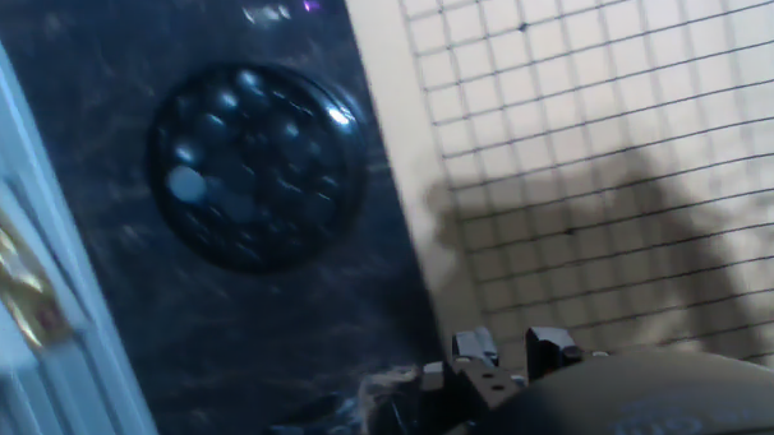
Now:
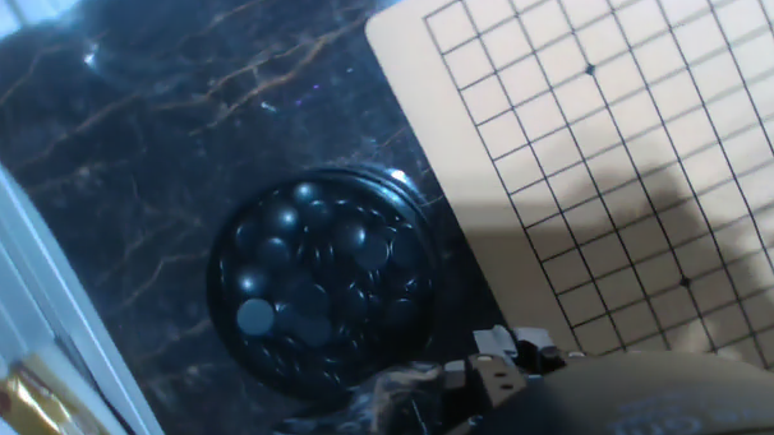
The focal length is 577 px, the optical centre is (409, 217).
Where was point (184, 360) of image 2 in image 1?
[121, 219]
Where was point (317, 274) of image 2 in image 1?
[247, 157]
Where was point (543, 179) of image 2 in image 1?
[468, 114]
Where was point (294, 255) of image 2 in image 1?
[229, 135]
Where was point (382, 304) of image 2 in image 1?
[303, 196]
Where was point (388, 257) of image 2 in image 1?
[313, 154]
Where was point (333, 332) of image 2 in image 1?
[256, 213]
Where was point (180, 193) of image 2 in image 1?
[140, 63]
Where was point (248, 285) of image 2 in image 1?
[184, 154]
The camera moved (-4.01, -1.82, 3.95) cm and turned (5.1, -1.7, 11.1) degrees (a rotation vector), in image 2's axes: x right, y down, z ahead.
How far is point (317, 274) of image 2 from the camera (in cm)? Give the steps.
Same point in image 1: (247, 157)
Lens distortion: small
With the camera's turn undone = (247, 157) rotated by (-5.1, 1.7, -11.1) degrees = (262, 239)
Disparity in x = 262 - 317 = -55 px
Pixels from centre = 262 - 409 = -147 px
Depth = (focal length * move right - pixels from centre * move ahead) / disparity = (577 * (-4.01) - (-147) * 3.95) / (-55) = (-2313.77 - (-580.65)) / (-55) = -1733.12 / (-55) = 31.5 cm
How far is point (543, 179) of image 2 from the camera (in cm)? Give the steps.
Same point in image 1: (468, 114)
Lens distortion: small
With the camera's turn undone = (468, 114) rotated by (-5.1, 1.7, -11.1) degrees = (469, 155)
Disparity in x = 469 - 543 = -74 px
Pixels from centre = 469 - 409 = 60 px
Depth = (focal length * move right - pixels from centre * move ahead) / disparity = (577 * (-4.01) - 60 * 3.95) / (-74) = (-2313.77 - 237) / (-74) = -2550.77 / (-74) = 34.5 cm
